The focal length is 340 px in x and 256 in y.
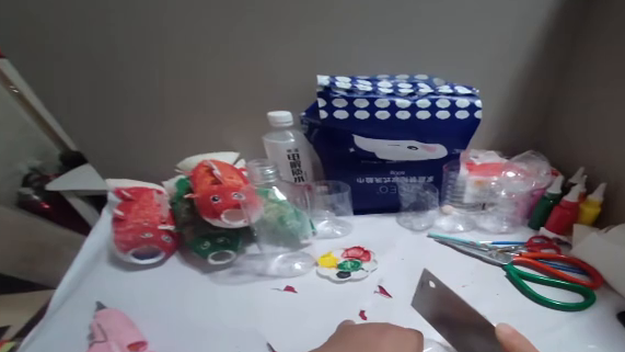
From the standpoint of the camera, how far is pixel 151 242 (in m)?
0.477

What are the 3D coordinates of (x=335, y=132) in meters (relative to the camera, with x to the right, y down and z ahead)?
(0.036, -0.083, 0.546)

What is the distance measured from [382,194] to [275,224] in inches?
6.98

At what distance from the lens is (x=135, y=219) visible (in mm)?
518

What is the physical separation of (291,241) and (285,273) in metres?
0.060

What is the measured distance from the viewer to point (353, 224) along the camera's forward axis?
537mm

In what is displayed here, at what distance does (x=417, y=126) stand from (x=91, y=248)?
52.4 cm

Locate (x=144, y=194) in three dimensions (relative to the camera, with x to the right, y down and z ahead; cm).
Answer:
(-23.7, 4.3, 59.6)

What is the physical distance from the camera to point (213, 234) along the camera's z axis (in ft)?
1.536

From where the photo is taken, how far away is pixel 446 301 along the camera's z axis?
0.775 feet

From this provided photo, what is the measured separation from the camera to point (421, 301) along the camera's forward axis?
10.50 inches

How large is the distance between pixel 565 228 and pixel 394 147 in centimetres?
29.7

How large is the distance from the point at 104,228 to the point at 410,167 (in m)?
0.485

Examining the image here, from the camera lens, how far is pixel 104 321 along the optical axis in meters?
0.378

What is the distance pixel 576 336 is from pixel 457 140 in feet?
1.144

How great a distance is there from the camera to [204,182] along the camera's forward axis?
46.6cm

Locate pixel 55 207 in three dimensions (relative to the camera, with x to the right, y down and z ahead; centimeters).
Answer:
(-134.3, 26.4, 230.7)

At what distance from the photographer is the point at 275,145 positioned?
0.570m
